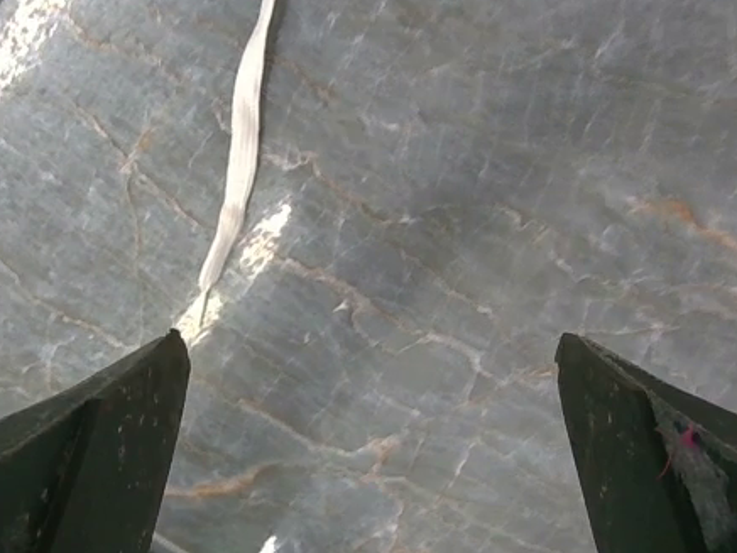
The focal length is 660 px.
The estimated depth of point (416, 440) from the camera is 0.31 m.
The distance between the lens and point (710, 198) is 0.27 m.
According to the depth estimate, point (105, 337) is 0.29 m from the camera.
